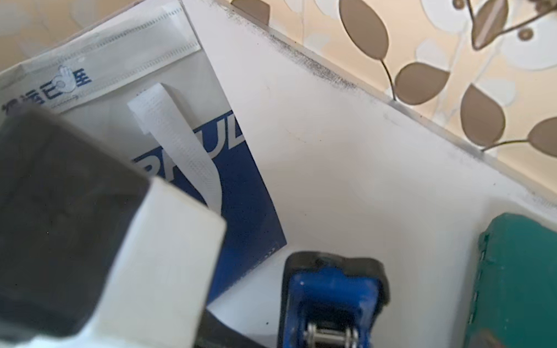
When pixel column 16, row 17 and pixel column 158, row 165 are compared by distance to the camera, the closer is pixel column 158, row 165.
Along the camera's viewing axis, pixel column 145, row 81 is 271 millimetres out.
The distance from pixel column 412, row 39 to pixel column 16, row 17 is 620 millimetres.
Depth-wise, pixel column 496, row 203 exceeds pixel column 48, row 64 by 235 millimetres.
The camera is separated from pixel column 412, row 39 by 504 millimetres.
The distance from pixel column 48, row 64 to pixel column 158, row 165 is 93 millimetres.
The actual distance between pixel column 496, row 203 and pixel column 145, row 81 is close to 459 millimetres.
